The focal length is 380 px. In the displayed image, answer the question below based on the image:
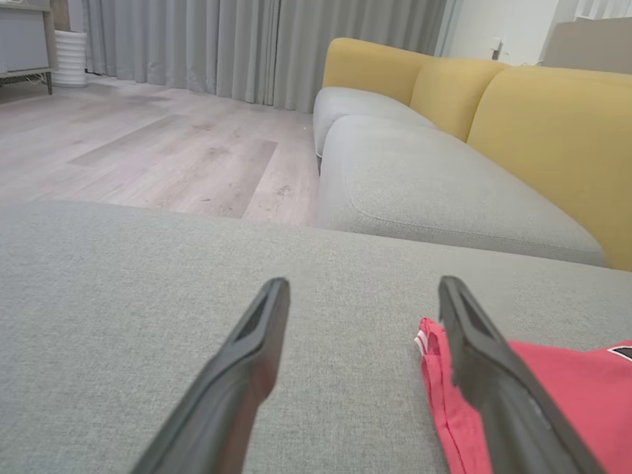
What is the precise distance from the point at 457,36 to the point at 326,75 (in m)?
1.058

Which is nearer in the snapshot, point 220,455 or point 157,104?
point 220,455

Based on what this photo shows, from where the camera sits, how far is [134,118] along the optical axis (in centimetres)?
236.3

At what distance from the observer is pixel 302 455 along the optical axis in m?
0.200

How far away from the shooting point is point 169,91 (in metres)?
3.370

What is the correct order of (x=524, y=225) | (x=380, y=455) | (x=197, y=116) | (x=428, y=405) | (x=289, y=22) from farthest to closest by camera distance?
(x=289, y=22) > (x=197, y=116) > (x=524, y=225) > (x=428, y=405) > (x=380, y=455)

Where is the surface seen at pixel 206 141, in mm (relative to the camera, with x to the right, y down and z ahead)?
(-584, -512, 2155)

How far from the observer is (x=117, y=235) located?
39.7cm

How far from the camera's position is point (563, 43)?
1515 millimetres

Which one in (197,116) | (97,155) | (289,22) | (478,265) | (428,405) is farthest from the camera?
(289,22)

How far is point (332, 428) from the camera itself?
215 mm

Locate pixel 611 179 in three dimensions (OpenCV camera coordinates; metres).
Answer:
(0.657, -0.131, 0.766)

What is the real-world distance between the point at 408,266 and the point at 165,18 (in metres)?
3.763

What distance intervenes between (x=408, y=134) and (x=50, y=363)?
1.174 m

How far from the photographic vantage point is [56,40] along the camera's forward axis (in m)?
2.653

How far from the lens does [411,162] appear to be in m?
0.889

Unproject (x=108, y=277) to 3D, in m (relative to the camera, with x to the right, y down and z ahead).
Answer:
(-0.167, 0.034, 0.324)

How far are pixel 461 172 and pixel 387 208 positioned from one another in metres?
0.338

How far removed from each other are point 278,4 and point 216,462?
380.1cm

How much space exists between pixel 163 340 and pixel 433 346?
18.4cm

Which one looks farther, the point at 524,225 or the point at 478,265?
the point at 524,225

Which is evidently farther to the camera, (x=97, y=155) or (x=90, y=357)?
(x=97, y=155)

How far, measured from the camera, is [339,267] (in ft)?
1.240
